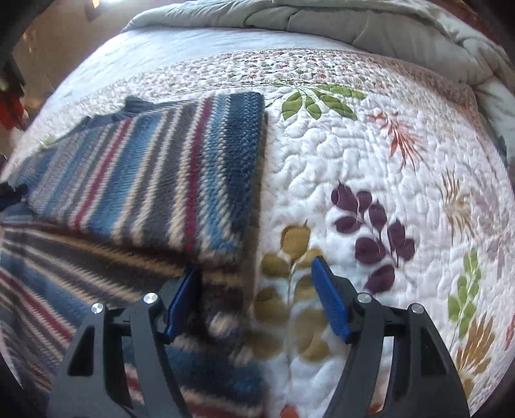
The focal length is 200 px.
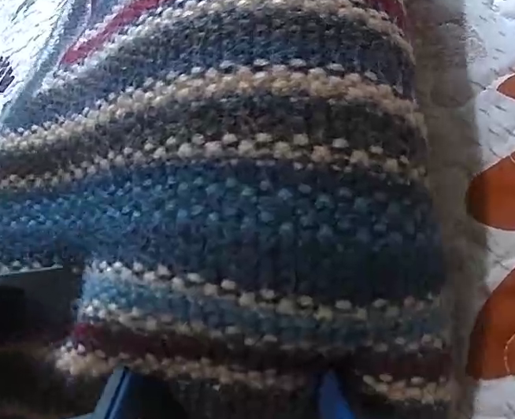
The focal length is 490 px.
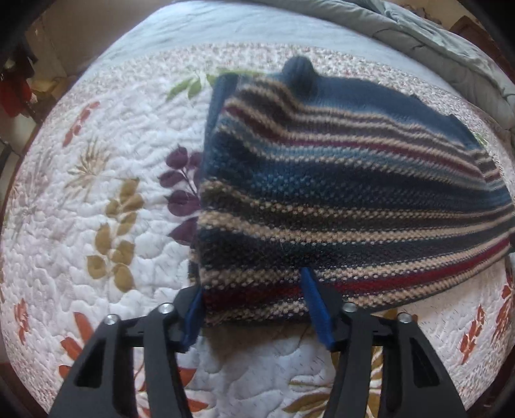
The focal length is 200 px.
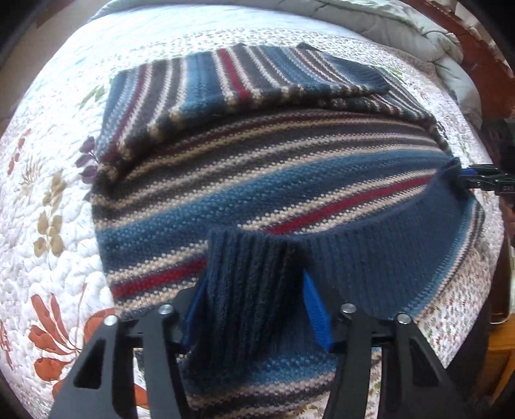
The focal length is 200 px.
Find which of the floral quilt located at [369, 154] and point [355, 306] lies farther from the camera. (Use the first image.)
The floral quilt located at [369, 154].
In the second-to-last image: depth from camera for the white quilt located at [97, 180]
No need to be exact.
Approx. 6 in.
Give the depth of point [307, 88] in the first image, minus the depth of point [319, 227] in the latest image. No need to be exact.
3 in.
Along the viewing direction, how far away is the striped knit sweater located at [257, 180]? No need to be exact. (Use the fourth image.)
Approx. 6 in.
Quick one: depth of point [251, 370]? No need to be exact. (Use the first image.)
Approx. 3 in.
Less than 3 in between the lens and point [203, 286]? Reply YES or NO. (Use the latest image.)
NO.
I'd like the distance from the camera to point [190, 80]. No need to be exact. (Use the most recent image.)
Approx. 6 in.
